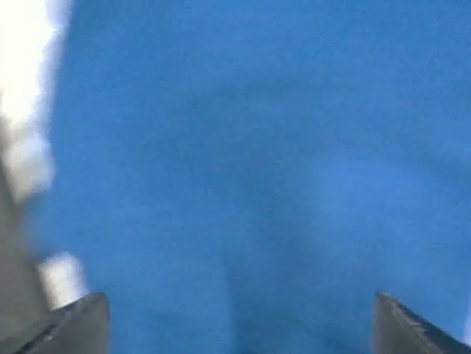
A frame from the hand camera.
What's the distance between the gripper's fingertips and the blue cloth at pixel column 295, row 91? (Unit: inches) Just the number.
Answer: 4.0
